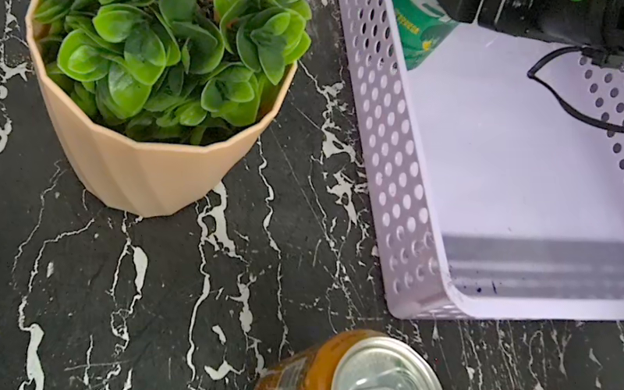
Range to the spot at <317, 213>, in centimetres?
38.8 centimeters.
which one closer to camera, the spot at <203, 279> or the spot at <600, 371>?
The spot at <203, 279>.
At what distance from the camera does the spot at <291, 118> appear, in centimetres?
41.2 centimeters.
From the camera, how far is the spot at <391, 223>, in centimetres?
36.9 centimeters.
